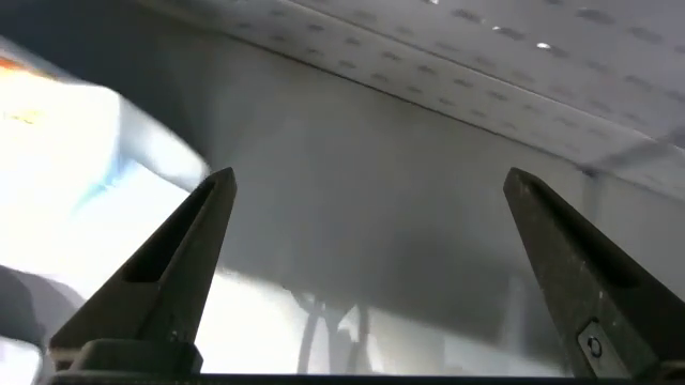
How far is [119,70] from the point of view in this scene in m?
0.247

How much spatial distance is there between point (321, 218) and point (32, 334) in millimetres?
176

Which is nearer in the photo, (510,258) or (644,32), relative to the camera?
(644,32)

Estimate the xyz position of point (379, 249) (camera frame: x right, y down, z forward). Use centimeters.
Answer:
(2.6, 4.0, 24.4)

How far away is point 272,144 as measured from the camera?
0.822 ft

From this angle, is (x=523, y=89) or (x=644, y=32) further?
(x=523, y=89)

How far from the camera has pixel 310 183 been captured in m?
0.248

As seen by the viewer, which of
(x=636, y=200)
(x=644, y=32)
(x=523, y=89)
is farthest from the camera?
(x=636, y=200)

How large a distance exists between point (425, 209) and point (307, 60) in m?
0.137

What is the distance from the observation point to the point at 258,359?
0.214m

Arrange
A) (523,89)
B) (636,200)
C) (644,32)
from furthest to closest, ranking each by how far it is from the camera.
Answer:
1. (636,200)
2. (523,89)
3. (644,32)

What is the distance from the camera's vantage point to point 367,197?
0.252 metres

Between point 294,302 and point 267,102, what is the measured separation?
14.0 cm

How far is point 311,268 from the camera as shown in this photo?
9.18 inches

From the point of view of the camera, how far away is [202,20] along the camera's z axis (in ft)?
0.817

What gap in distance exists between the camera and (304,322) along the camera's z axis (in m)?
0.224

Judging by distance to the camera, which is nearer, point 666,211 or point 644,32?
point 644,32

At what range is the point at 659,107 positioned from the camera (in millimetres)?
200

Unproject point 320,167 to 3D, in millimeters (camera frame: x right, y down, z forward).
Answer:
(-15, -17, 252)

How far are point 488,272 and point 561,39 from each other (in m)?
0.153

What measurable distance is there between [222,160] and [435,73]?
6.00 inches

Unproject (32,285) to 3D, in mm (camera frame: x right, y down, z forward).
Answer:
(-178, 55, 206)

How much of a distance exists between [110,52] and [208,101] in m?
0.075
